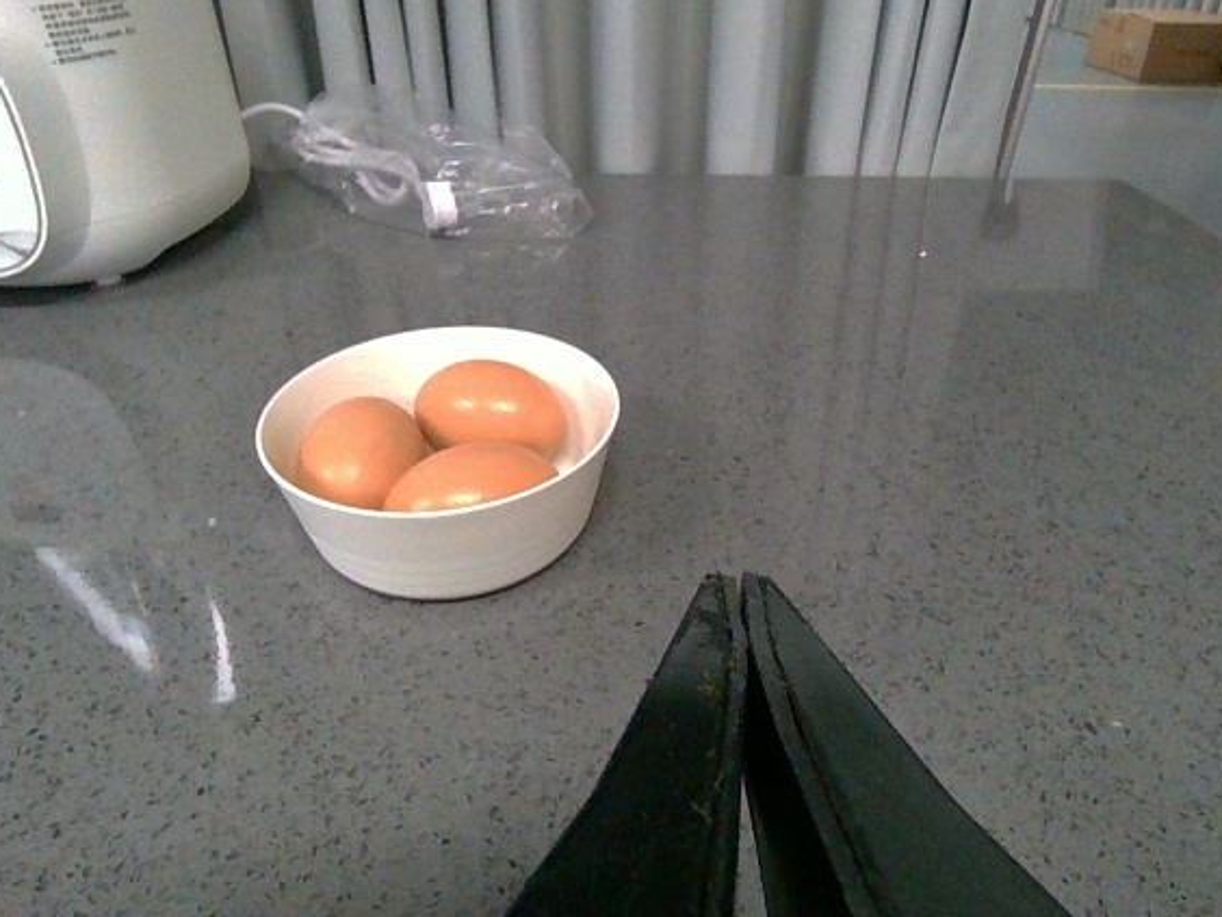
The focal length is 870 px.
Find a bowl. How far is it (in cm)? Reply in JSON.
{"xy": [456, 553], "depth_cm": 25.2}
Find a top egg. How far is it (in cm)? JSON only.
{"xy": [475, 402], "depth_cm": 30.9}
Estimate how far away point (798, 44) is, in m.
0.667
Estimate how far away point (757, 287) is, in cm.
50.1
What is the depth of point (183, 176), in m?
0.485
